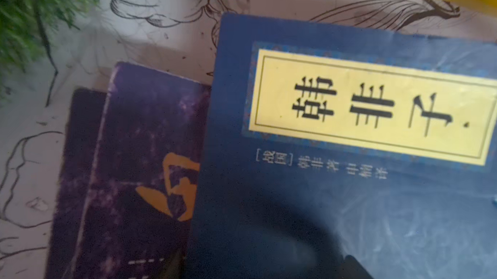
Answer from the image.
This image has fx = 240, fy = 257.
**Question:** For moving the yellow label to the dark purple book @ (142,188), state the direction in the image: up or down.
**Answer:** down

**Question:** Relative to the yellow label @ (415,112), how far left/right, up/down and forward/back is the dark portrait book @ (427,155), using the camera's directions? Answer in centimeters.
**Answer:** 0.5cm right; 1.5cm down; 0.1cm forward

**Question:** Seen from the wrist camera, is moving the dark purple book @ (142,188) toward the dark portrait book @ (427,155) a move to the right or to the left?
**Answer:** right

